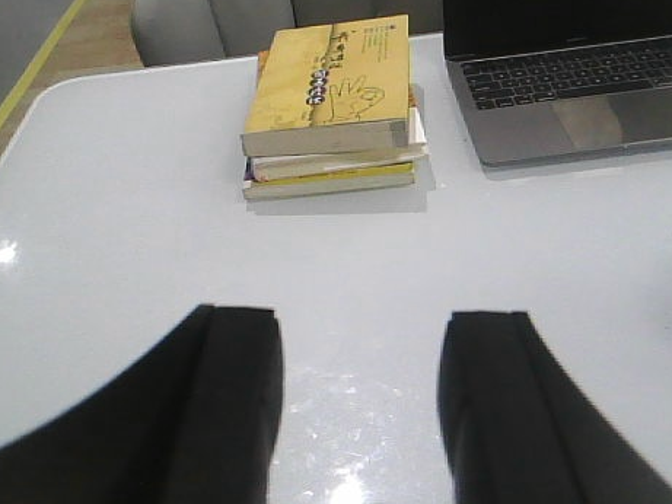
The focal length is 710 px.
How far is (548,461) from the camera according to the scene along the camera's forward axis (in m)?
0.08

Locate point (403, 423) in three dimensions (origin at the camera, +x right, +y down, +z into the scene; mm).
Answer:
(41, 105, 450)

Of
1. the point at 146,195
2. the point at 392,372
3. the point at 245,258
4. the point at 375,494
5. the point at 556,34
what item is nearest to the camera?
the point at 375,494

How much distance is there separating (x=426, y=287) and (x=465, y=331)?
428 millimetres

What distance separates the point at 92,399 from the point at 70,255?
561 millimetres

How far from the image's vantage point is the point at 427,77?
2.535 ft

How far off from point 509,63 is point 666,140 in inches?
7.96

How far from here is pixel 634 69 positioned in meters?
0.71

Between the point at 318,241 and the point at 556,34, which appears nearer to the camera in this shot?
the point at 318,241

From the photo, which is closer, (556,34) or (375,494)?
(375,494)

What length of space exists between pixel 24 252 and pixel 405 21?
1.399ft

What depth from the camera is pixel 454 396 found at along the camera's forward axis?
0.327 feet

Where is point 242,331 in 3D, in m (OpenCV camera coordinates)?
(-0.014, 0.012, 0.109)

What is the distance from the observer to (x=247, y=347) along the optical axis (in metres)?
0.10

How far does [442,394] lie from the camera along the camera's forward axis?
0.11 meters

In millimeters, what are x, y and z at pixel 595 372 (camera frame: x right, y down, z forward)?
(165, 76, 459)

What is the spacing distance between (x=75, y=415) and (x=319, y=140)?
1.761 ft

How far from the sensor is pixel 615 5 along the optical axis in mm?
752

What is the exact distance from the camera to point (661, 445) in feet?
1.37

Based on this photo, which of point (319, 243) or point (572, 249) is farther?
point (319, 243)

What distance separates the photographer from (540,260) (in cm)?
53.9

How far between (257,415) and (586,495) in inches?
1.52

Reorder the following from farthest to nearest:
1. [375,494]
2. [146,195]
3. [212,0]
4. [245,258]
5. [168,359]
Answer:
[212,0] > [146,195] > [245,258] > [375,494] > [168,359]
